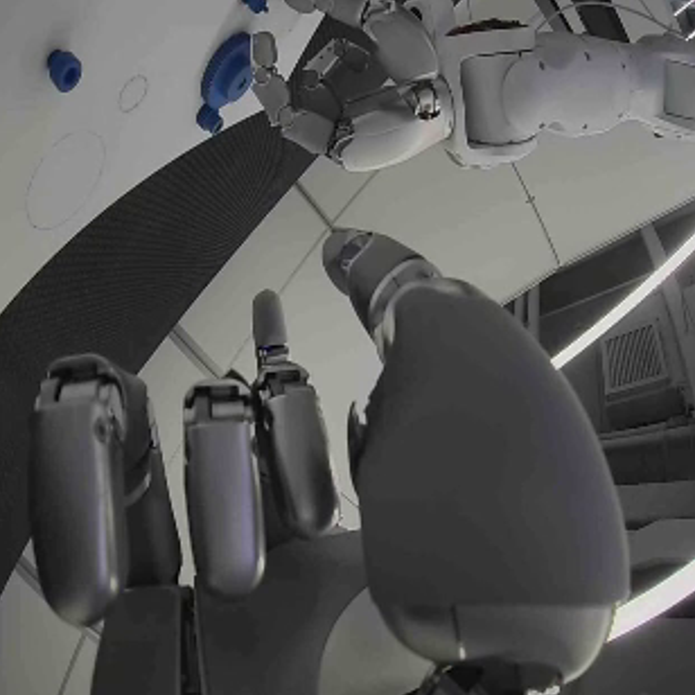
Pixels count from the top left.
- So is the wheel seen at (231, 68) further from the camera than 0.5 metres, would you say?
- No.
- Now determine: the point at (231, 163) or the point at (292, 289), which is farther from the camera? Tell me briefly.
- Probably the point at (292, 289).
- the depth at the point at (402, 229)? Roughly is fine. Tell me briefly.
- That's 1.2 metres.
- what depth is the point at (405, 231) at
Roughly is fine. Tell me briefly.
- 1.2 metres or so.
